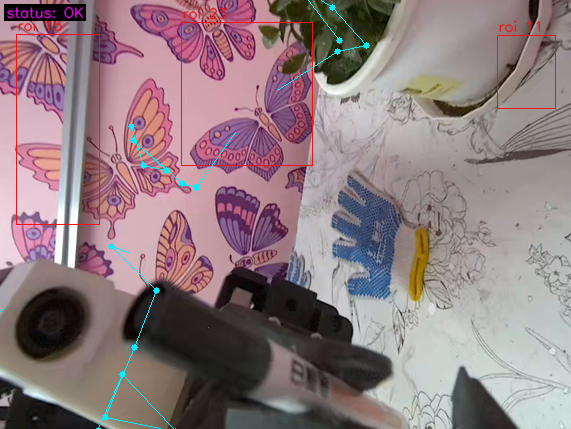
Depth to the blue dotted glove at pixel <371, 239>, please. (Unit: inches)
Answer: about 19.5 inches
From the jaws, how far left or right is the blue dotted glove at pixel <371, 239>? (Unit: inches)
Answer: right 1.8 inches
